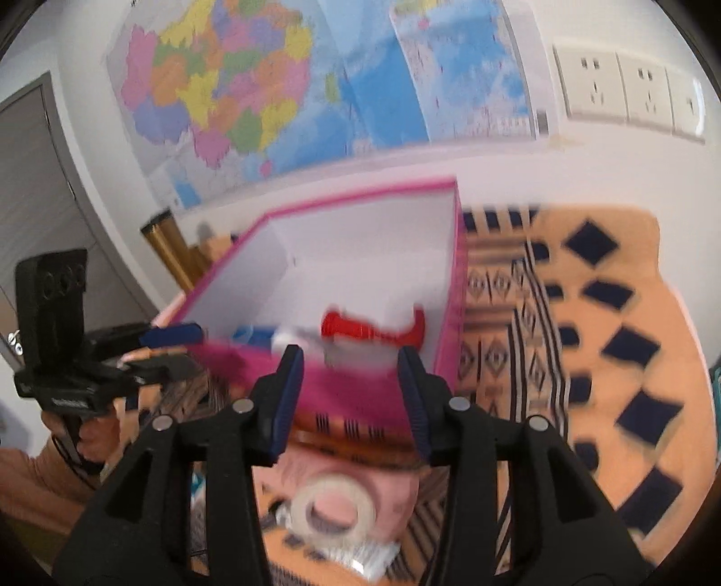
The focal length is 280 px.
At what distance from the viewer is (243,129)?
15.43 inches

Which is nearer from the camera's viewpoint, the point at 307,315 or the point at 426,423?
the point at 426,423

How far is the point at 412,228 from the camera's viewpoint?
0.344m

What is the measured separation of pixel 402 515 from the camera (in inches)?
5.61

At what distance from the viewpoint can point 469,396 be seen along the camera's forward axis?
0.208 m

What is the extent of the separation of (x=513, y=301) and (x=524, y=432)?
24.0 centimetres

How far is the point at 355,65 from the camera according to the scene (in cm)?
26.3

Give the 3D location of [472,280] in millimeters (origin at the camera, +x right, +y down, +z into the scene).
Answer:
(146, -3, 308)

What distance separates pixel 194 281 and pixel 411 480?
22.18 inches

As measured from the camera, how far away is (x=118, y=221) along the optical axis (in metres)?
0.973

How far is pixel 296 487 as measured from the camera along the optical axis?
0.551 feet

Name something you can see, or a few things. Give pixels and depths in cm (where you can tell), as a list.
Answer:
- orange patterned cloth (609, 361)
- wall map (271, 90): 32.6 cm

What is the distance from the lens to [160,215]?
46.5 cm

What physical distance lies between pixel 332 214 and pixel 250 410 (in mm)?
326

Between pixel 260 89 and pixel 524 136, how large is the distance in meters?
0.369

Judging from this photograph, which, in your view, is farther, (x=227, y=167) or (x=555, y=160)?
(x=227, y=167)

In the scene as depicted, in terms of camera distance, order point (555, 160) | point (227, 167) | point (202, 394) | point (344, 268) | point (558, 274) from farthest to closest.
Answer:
point (227, 167)
point (344, 268)
point (202, 394)
point (558, 274)
point (555, 160)

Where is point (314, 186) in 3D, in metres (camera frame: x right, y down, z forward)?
(-0.055, -0.151, 0.417)
